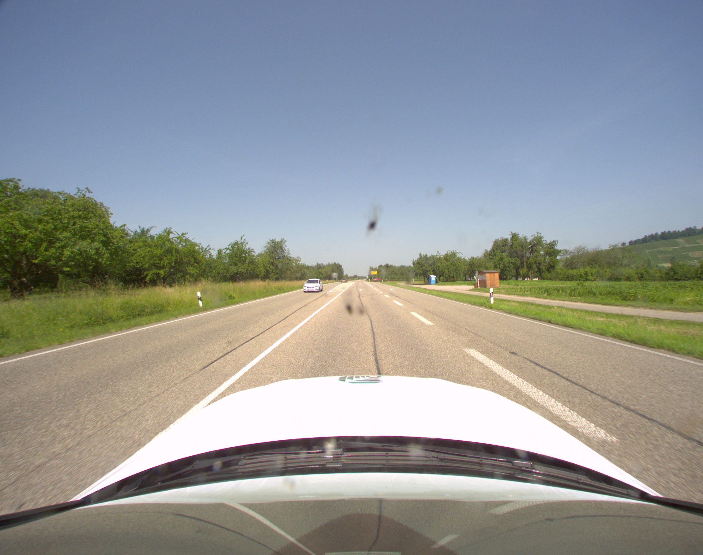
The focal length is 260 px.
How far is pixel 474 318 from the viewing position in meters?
9.54

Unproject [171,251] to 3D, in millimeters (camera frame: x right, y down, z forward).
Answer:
(-20902, -2729, 29748)

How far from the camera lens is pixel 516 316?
9811 mm

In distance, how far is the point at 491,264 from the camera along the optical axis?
6664cm

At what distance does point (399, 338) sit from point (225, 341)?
4.28 metres

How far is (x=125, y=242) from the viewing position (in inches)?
639

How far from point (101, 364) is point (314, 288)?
80.6 feet

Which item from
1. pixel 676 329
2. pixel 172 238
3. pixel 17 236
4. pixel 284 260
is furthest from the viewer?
pixel 284 260

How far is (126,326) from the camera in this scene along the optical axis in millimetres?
8430

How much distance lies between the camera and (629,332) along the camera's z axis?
6.21 meters

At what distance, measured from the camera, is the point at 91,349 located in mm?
5863

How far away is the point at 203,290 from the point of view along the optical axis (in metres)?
18.6

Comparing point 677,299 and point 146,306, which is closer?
point 146,306

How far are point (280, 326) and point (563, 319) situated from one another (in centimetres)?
885

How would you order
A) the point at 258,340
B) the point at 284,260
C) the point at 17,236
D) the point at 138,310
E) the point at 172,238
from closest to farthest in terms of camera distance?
1. the point at 258,340
2. the point at 138,310
3. the point at 17,236
4. the point at 172,238
5. the point at 284,260

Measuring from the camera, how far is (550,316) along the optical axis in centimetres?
861

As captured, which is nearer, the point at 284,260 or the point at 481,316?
the point at 481,316

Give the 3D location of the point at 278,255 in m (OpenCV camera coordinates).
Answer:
(-17.55, -4.45, 59.17)

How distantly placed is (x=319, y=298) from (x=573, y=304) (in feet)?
54.9

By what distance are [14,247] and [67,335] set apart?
470 inches

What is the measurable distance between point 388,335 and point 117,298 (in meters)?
12.9

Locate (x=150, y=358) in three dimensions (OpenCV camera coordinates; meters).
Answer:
(-4.07, 1.60, 5.21)

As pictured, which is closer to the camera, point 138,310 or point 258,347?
point 258,347
